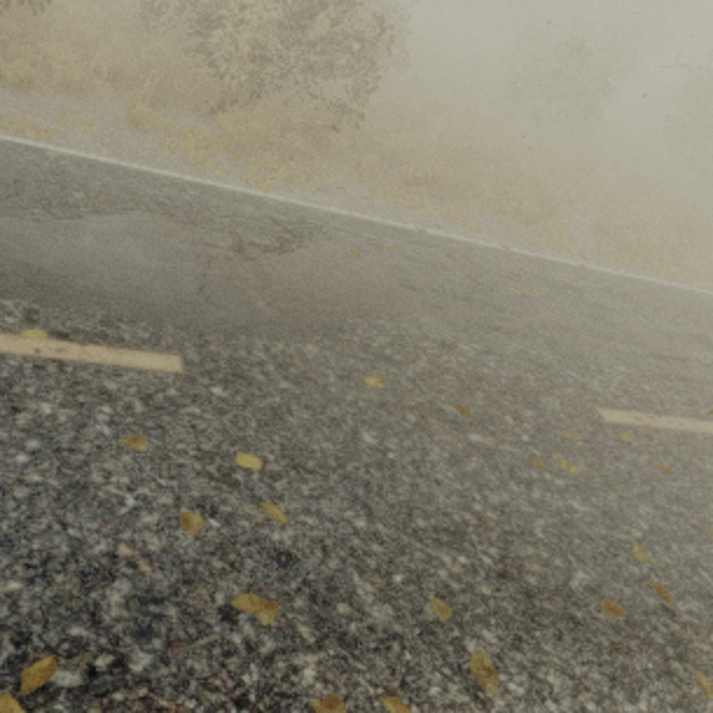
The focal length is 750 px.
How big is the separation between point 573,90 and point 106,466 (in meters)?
22.1

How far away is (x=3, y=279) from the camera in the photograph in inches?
180

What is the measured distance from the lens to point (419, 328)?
640cm

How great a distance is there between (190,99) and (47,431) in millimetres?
8359

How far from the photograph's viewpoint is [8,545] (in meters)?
3.10

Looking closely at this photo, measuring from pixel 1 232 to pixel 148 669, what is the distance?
11.1ft

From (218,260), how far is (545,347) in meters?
3.11

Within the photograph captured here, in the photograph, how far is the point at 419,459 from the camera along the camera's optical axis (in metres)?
4.80

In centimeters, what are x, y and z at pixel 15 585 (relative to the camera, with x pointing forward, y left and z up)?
(299, 135, -87)

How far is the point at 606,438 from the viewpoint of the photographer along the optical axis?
6.01 m

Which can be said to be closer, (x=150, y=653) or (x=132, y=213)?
(x=150, y=653)

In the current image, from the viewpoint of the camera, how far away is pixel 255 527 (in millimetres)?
3772

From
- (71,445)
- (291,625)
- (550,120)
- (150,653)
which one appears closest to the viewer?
(150,653)

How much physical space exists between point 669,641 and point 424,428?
5.59 ft

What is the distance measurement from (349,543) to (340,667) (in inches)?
27.0

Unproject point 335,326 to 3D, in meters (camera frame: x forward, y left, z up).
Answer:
(5.83, 0.18, 0.27)

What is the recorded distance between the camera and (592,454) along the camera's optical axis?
18.8 ft

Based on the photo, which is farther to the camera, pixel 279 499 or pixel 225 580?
pixel 279 499

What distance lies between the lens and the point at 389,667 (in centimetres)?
348

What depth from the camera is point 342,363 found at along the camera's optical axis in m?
5.38

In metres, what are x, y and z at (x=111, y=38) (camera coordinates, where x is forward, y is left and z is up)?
(12.21, 4.37, 5.65)

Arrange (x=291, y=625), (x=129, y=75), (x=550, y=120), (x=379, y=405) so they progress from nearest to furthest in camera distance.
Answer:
(x=291, y=625)
(x=379, y=405)
(x=129, y=75)
(x=550, y=120)

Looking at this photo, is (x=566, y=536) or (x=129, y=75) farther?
(x=129, y=75)
